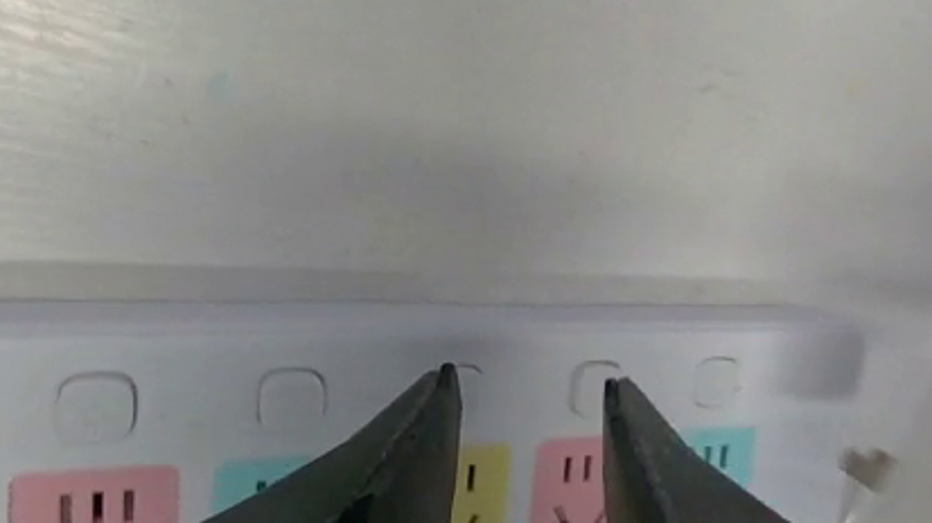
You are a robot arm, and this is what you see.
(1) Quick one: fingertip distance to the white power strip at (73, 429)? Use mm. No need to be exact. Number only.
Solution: 112
